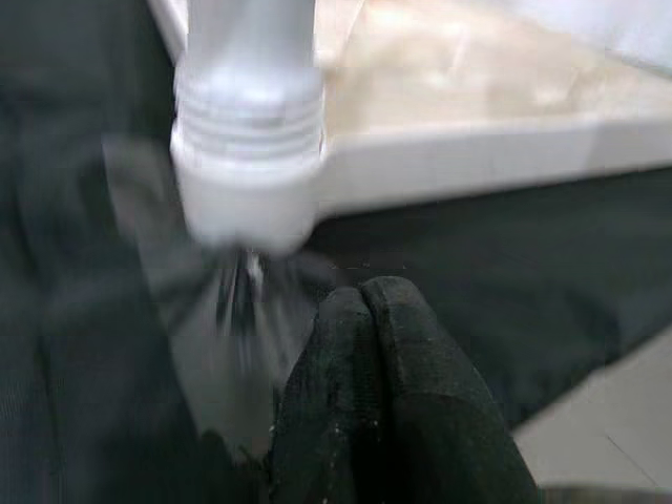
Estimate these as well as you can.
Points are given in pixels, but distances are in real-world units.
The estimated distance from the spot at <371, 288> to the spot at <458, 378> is 1.1 in.
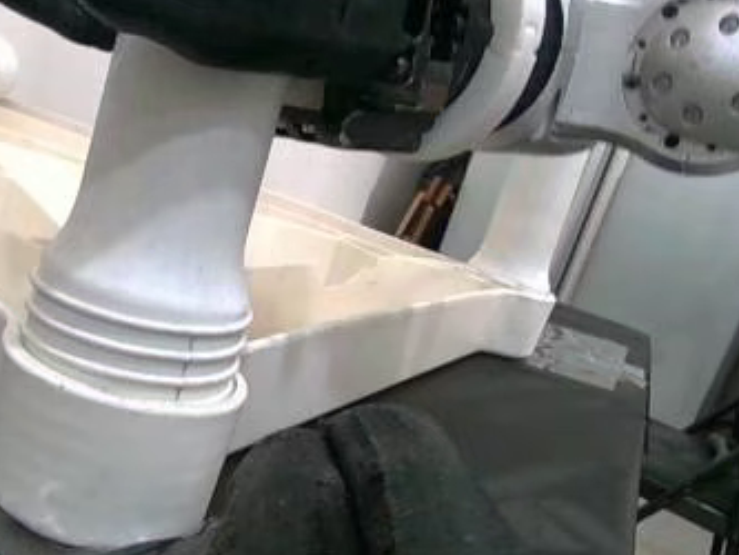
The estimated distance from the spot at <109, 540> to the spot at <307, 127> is 4.6 in.
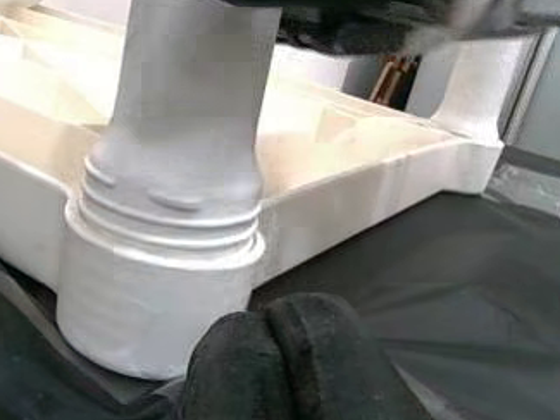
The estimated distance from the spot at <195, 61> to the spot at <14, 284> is 5.2 in.
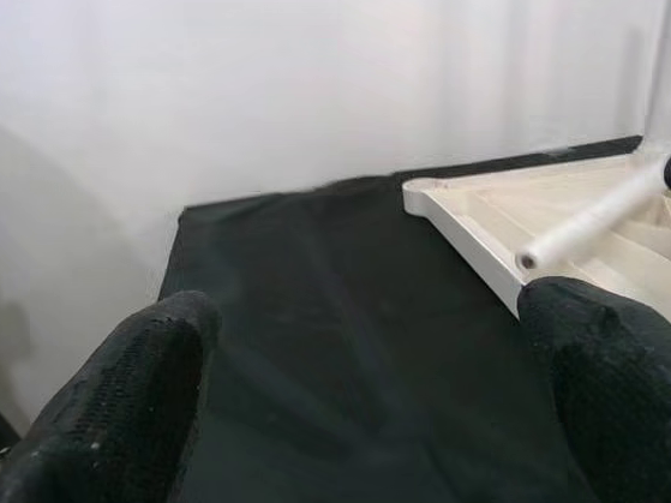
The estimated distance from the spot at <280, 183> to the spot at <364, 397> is 21.8 in.
